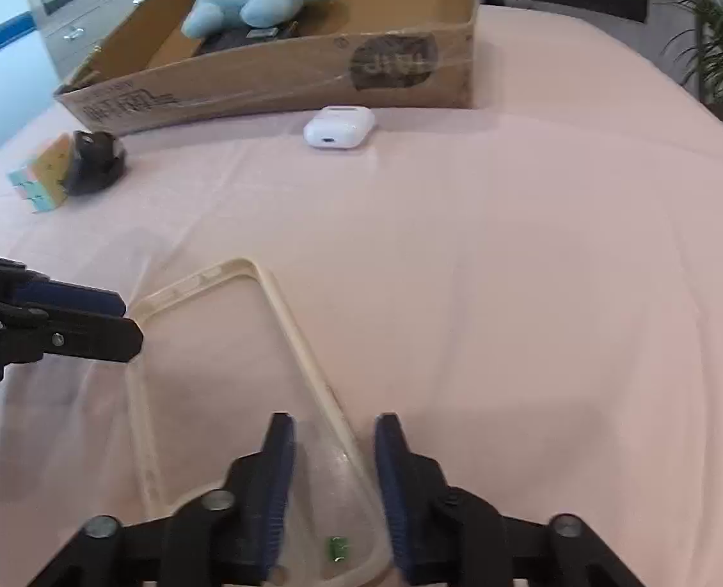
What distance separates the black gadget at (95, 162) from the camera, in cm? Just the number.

25.0

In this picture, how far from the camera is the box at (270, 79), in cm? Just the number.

26.8

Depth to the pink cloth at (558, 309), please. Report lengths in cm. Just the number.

14.7

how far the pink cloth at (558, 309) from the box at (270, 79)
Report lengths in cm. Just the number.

25.8

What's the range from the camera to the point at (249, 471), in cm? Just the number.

8.4

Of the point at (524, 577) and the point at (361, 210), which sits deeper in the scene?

point at (361, 210)

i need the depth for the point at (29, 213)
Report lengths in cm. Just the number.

27.8

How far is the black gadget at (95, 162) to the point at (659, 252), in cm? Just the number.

38.7

